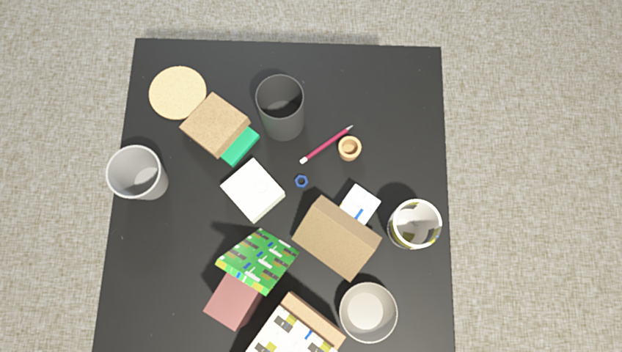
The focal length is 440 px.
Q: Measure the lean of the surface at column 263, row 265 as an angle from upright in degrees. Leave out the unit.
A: 23
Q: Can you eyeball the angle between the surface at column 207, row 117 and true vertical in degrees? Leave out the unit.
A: 78
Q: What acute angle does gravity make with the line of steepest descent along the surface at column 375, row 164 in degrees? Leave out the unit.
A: 90
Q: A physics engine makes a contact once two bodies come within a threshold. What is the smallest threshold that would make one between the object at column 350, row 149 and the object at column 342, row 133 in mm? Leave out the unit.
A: 11
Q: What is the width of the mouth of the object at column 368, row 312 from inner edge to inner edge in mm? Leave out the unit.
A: 82
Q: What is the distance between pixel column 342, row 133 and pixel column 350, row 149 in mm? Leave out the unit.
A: 31
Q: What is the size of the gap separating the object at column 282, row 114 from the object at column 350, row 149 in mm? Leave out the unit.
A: 69
